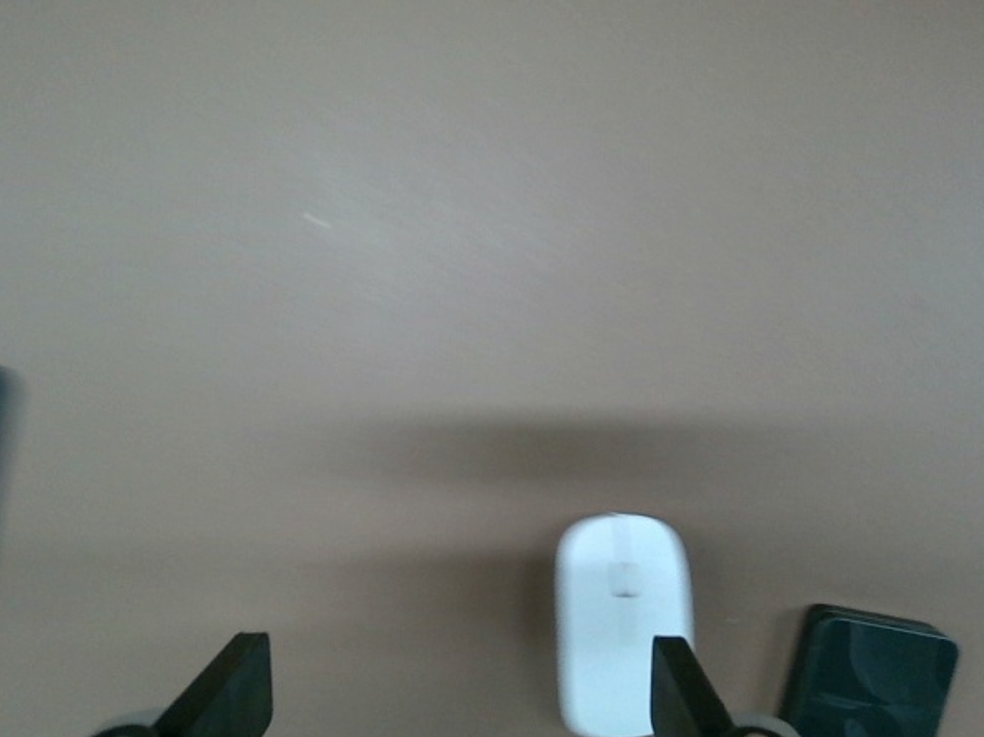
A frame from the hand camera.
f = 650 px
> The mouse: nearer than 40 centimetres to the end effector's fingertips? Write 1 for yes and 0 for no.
1
